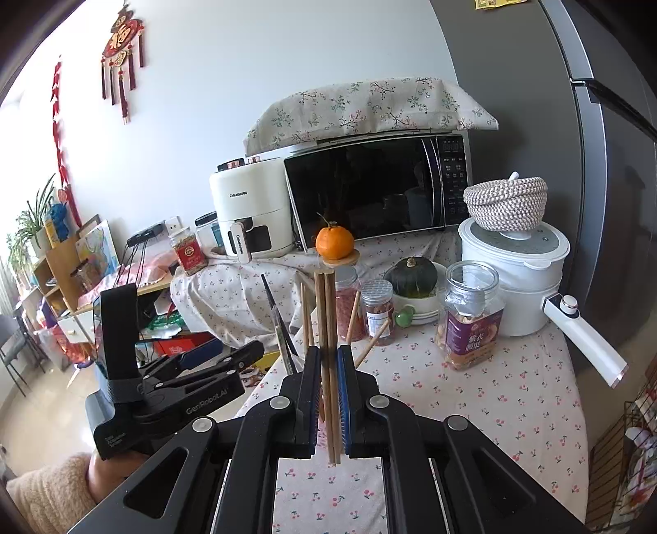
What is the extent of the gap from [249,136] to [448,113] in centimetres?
44.8

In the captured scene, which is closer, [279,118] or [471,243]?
[471,243]

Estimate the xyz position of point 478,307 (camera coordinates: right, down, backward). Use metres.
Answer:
(0.212, 0.027, -0.318)

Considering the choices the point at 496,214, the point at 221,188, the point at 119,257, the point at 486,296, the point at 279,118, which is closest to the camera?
the point at 486,296

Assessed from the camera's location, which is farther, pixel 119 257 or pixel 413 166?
pixel 119 257

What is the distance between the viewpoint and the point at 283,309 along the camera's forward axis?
0.747m

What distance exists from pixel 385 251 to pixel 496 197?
37.1 cm

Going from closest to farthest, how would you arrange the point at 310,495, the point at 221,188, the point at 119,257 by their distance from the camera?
the point at 310,495
the point at 221,188
the point at 119,257

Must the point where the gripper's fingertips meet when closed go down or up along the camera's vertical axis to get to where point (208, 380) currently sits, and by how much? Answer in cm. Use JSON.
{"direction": "down", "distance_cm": 2.7}

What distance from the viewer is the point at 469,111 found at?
0.403 m

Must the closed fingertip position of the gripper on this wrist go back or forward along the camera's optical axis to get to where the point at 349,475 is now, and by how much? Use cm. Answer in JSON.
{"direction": "forward", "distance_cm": 14.7}

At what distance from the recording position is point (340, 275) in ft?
1.466

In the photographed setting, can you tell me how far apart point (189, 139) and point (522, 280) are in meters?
1.135

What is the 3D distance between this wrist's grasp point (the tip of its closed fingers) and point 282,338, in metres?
0.199

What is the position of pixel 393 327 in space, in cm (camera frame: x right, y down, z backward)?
(11.9, 7.2, -46.2)

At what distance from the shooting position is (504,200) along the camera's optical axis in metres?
0.328

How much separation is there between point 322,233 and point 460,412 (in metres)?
0.432

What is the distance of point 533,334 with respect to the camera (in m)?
0.380

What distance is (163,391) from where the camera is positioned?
0.130 m

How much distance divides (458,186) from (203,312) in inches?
32.56

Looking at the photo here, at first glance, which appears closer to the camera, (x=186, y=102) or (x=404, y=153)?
(x=404, y=153)

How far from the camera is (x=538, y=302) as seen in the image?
327 millimetres

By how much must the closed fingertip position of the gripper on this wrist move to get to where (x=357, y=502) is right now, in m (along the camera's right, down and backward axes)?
(0.034, 0.238, -0.109)

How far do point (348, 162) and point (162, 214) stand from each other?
0.884 metres

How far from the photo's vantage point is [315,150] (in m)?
0.516

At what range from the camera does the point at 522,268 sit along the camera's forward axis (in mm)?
311

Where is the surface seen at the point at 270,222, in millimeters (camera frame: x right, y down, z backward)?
(-168, -185, -678)
